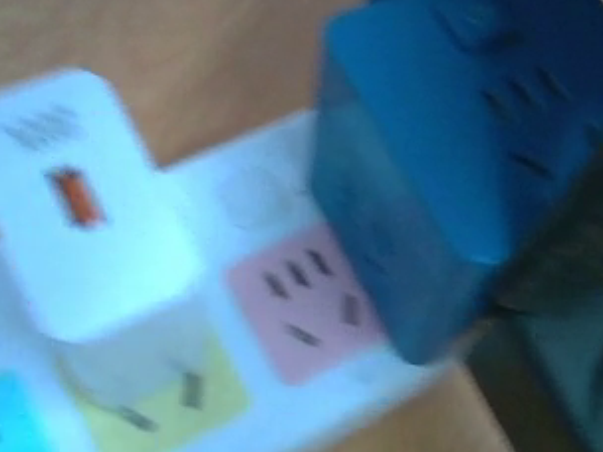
Rotate the picture so its left edge becomes the top. Is the blue plastic plug now above or below the white USB adapter?
Below.
Is the claim 'the white USB adapter is not on the right side of the photo' correct?
Yes.
Compared with the blue plastic plug, does the white USB adapter have more room between it and the photo's bottom edge?
No.
